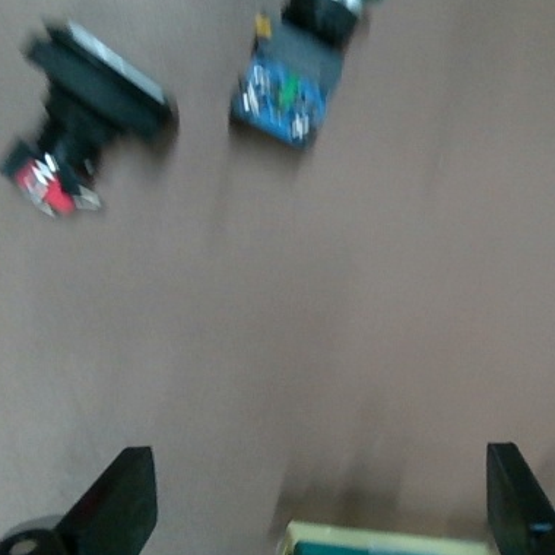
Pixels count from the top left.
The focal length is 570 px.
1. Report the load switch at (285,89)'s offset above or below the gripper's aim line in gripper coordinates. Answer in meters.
up: 0.113m
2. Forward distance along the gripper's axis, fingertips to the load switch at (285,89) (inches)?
2.5in
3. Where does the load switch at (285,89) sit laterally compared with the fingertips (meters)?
left: 0.016m
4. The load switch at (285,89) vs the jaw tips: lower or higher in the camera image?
higher
